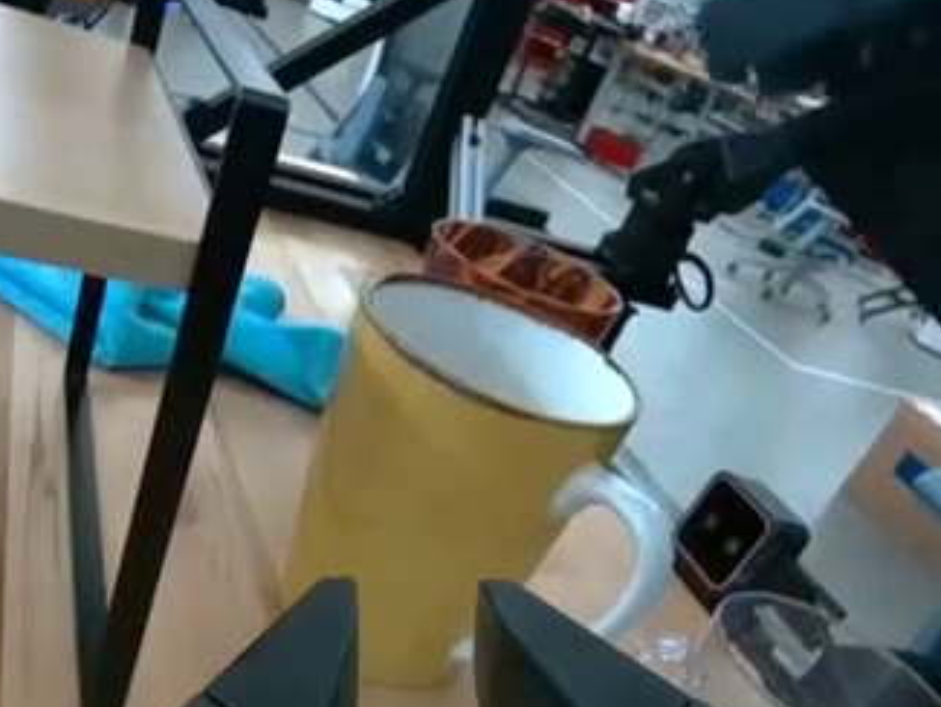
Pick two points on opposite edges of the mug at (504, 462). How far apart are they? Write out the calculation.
True size: about 12.9 cm
Opposite edges: (446, 677), (543, 322)
Apparent size = sqrt((543 - 446)^2 + (677 - 322)^2) = 368 px
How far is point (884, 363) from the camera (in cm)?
372.7
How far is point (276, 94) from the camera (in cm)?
18.5
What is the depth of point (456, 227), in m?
0.423
